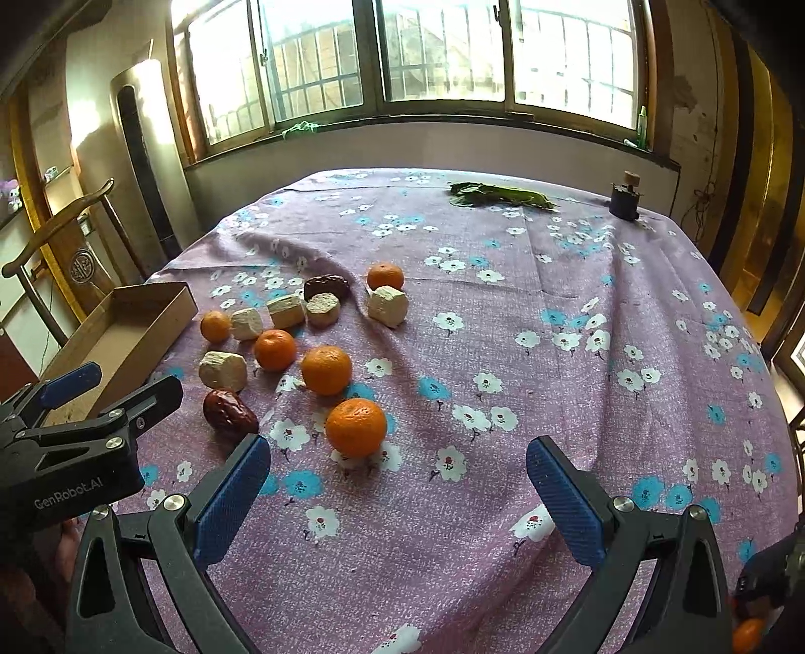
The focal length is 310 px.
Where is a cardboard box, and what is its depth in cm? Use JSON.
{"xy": [132, 328], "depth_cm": 29.4}
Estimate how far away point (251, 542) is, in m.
0.14
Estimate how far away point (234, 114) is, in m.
1.38
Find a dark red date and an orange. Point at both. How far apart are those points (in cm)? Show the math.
Dark red date: at (227, 414), depth: about 18.0 cm
Orange: at (356, 423), depth: about 16.6 cm
Difference across the image: about 9.0 cm
Depth difference = 18.0 - 16.6 = 1.4 cm
Distance = sqrt(difference across the image^2 + depth difference^2) = sqrt(9.0^2 + 1.4^2) = 9.1 cm
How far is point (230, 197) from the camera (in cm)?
156.3
